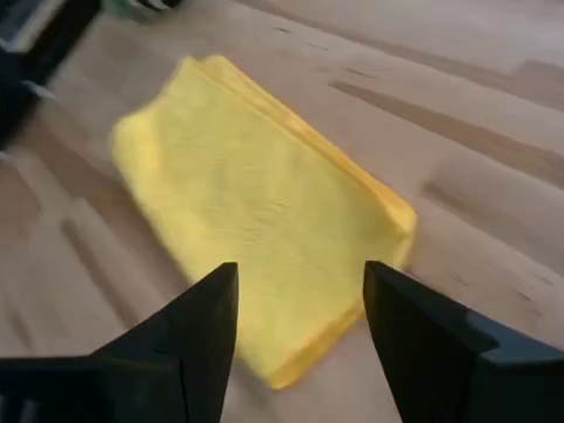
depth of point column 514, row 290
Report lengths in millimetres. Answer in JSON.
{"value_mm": 215}

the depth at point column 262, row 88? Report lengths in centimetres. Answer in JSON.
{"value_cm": 34.6}

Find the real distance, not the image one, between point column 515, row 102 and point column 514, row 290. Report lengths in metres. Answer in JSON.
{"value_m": 0.121}

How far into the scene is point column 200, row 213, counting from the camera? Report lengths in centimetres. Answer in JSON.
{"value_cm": 32.1}

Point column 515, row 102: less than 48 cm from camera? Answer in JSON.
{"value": true}

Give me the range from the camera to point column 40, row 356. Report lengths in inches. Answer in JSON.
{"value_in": 13.7}

